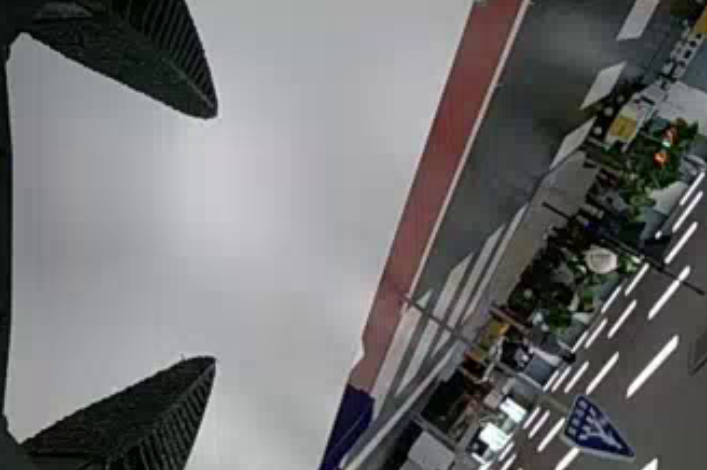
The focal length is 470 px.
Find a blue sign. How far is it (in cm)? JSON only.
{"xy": [591, 434], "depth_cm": 317.5}
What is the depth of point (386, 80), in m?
0.398
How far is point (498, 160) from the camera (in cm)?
433.0
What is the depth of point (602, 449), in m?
3.087
